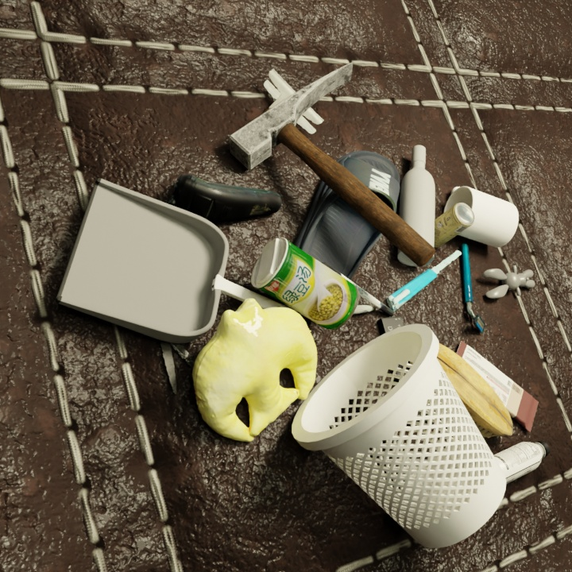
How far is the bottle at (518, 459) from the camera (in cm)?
100.7
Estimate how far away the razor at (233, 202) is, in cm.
91.6
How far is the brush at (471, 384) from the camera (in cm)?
99.2
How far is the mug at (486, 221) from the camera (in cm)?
114.5
